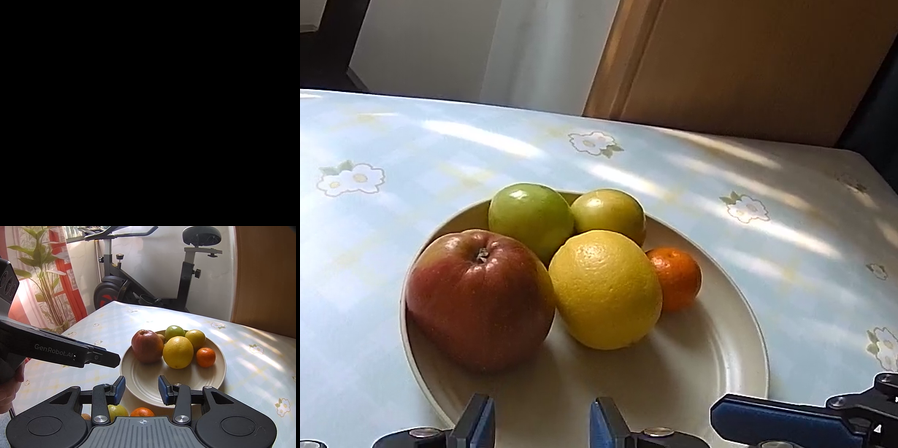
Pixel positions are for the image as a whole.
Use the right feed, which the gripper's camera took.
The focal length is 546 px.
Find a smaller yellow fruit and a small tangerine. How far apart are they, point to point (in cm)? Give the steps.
Smaller yellow fruit: at (610, 213), depth ≈ 29.1 cm
Small tangerine: at (675, 277), depth ≈ 29.1 cm
Difference in the image plane ≈ 5.0 cm
Depth difference = 29.1 - 29.1 = 0.0 cm
Straight-line distance = √(difference in the image plane² + depth difference²) = √(5.0² + 0.0²) = 5.0 cm
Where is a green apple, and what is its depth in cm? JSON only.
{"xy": [531, 216], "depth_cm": 28.0}
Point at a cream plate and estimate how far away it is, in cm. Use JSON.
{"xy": [725, 363], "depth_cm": 28.9}
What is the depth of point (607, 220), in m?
0.290
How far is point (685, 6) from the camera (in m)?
0.420
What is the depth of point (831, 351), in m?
0.325
